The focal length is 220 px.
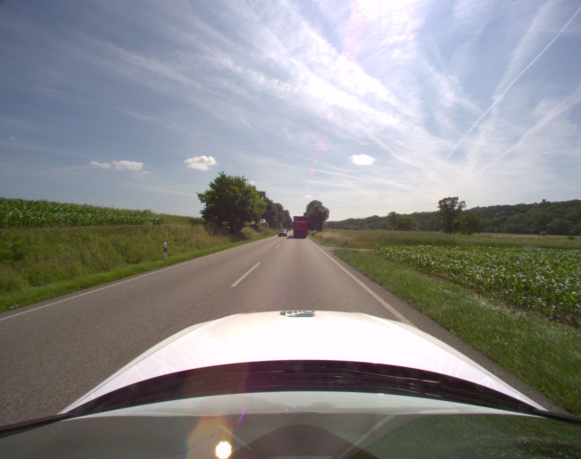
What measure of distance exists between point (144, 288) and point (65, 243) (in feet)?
20.8

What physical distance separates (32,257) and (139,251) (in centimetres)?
405

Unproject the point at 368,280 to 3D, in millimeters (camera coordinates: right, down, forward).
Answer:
(2207, 1547, 6464)

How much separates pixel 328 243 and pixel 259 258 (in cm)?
1654

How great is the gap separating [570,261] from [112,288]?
18.6 metres

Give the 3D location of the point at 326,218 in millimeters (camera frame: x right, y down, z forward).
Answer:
(8766, -2721, 60442)

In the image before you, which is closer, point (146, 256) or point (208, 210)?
point (146, 256)

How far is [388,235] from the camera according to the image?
2336 cm

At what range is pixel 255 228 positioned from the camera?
55225 millimetres

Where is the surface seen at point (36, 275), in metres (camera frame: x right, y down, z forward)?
(-8.05, 1.45, 6.78)

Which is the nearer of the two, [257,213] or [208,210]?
[208,210]

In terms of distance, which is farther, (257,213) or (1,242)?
(257,213)

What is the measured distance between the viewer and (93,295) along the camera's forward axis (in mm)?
5347

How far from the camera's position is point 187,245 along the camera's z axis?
55.8 feet

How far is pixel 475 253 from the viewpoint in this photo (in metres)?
12.2

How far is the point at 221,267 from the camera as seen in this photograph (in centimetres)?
892

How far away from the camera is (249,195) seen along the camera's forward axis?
29134 mm

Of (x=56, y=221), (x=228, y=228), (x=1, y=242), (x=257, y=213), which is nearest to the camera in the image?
(x=1, y=242)

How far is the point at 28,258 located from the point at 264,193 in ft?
164

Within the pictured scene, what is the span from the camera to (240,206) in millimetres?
28132

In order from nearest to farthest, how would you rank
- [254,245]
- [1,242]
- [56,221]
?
1. [1,242]
2. [56,221]
3. [254,245]

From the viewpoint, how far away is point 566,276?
6576 mm

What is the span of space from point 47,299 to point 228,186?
2514 cm
